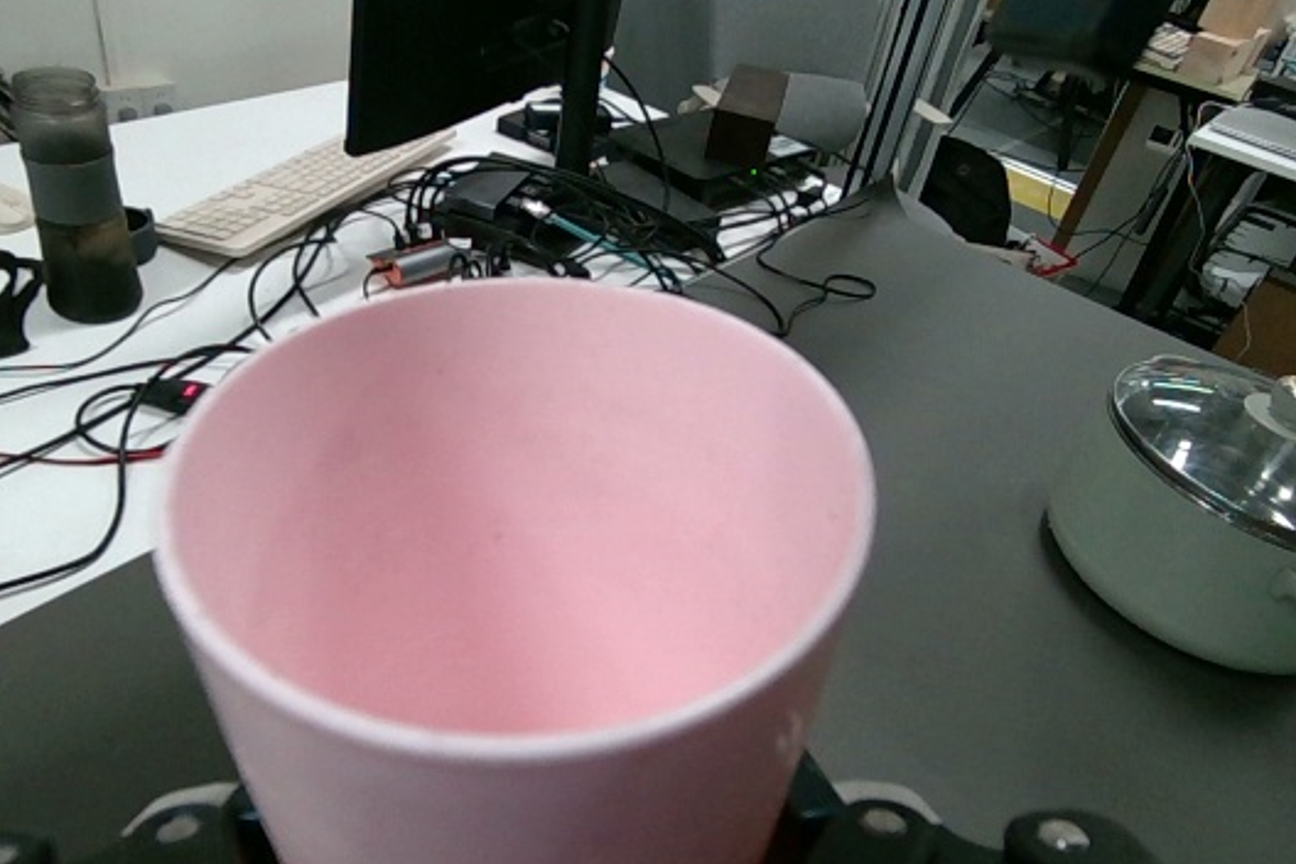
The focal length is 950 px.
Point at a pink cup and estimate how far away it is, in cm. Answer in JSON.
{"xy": [514, 548], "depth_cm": 14.2}
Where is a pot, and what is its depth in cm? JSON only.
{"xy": [1218, 504], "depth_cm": 64.6}
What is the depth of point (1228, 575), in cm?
65.6
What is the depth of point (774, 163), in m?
1.299
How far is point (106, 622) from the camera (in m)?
0.608
